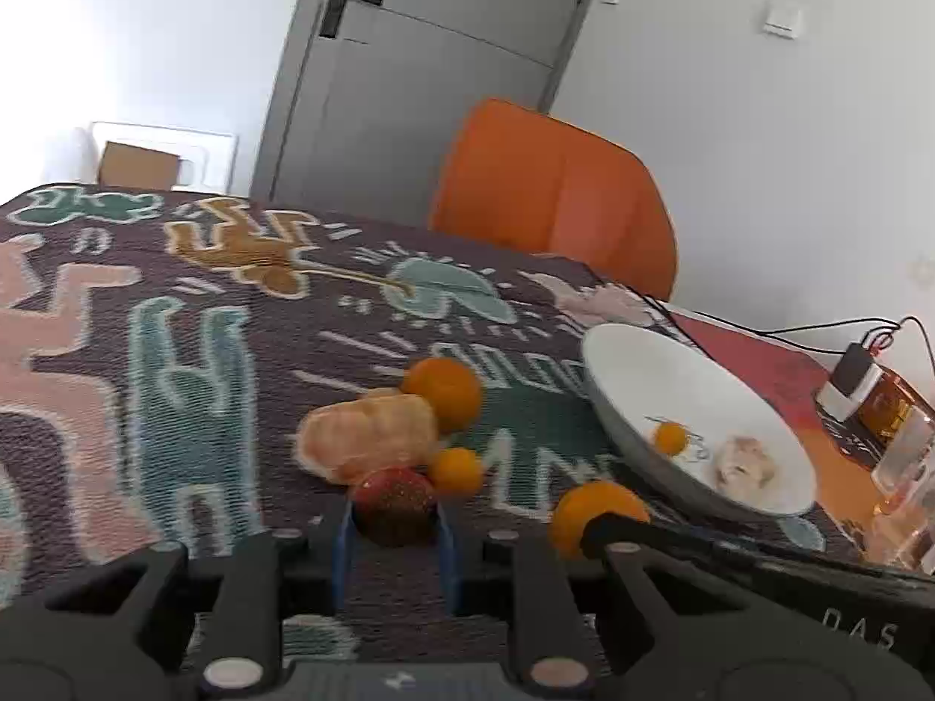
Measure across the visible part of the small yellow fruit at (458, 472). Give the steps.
Physical size ≈ 2.6 cm
Edge pixels: (427, 472), (483, 472)
Apparent size = 483 − 427 = 56 px
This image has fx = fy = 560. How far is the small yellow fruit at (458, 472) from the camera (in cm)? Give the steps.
Depth = focal length × physical size / apparent size = 560 × 2.6 / 56 = 26.0 cm
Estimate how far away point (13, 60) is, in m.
1.158
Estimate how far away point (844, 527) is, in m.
0.361
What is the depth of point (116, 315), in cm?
29.3
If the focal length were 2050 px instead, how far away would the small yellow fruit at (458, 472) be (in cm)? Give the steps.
Depth = focal length × physical size / apparent size = 2050 × 2.6 / 56 = 95.2 cm
